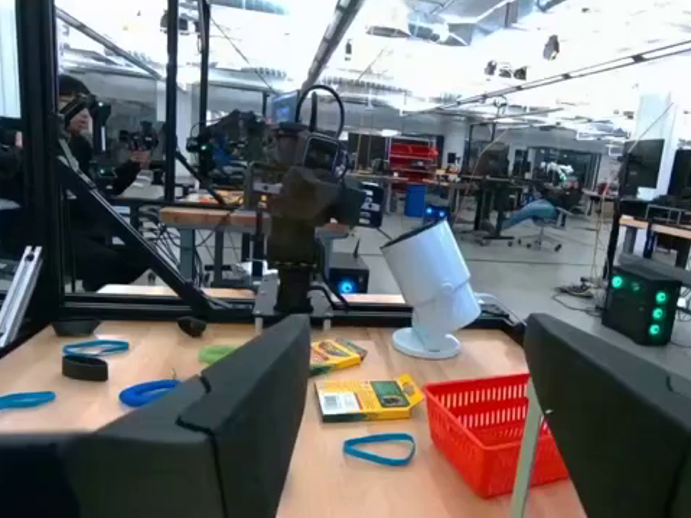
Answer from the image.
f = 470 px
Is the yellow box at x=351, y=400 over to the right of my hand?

No.

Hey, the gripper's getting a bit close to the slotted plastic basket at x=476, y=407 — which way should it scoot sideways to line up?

right

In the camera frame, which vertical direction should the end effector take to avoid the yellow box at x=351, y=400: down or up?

up

